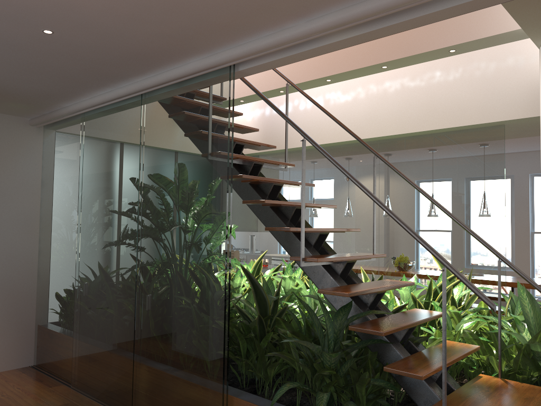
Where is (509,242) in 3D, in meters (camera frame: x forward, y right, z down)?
(8.26, 4.21, 0.70)

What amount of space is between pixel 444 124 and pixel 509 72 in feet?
2.14

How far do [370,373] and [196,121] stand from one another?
177cm

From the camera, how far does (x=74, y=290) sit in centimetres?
389

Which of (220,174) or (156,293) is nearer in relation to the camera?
(220,174)

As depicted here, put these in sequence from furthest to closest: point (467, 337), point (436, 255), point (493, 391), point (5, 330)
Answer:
point (5, 330)
point (467, 337)
point (493, 391)
point (436, 255)

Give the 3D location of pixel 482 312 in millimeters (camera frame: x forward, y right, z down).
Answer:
(3657, 1656, 856)

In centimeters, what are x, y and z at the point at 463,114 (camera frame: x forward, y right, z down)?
(412, 170, -78)

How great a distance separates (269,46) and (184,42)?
482mm

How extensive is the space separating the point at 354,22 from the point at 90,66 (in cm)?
173

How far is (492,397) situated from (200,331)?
63.0 inches

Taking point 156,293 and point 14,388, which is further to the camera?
point 14,388

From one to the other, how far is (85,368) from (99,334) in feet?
1.14

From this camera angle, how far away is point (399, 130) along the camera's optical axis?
4530 mm

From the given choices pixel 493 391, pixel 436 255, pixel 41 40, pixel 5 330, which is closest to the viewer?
pixel 436 255

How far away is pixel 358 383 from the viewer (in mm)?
2256

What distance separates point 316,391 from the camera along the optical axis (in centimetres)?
248

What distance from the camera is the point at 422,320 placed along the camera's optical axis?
2.60 meters

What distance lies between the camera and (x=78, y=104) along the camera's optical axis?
3777mm

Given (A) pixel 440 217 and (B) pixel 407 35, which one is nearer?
(B) pixel 407 35

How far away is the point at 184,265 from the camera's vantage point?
2926mm

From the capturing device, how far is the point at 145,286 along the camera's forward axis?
3.20m

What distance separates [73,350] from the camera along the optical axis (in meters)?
3.85
